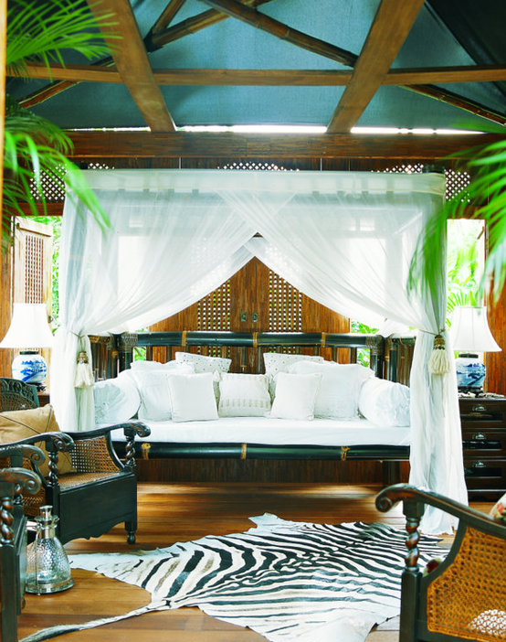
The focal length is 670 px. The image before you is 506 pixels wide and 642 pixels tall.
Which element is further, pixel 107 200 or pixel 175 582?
pixel 107 200

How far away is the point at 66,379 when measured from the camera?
4387mm

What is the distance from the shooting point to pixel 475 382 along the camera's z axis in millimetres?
5113

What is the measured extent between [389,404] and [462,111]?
217 centimetres

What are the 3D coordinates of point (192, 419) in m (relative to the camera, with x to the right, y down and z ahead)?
(-0.46, 0.74, 5.02)

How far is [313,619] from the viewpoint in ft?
9.45

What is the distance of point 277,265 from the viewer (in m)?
5.27

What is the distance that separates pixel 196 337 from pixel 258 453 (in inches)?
54.2

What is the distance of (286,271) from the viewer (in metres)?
5.23

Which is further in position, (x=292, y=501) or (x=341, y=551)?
(x=292, y=501)

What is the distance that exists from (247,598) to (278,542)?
2.75 feet

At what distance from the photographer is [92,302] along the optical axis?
445 cm

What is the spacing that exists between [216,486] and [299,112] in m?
2.98

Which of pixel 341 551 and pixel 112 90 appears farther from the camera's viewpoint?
pixel 112 90

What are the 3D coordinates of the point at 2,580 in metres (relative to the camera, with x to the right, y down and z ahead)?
(-0.87, 0.90, 2.33)

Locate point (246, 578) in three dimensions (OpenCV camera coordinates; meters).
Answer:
(-0.03, 1.30, 3.39)

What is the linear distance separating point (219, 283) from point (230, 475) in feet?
5.45

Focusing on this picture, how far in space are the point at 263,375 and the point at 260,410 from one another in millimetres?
321

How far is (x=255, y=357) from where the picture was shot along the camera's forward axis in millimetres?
5773

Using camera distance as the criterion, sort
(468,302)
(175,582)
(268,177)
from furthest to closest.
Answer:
(468,302)
(268,177)
(175,582)

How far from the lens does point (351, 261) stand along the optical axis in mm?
4496

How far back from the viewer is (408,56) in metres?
4.51

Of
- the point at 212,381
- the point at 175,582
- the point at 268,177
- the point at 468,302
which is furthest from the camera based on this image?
the point at 468,302
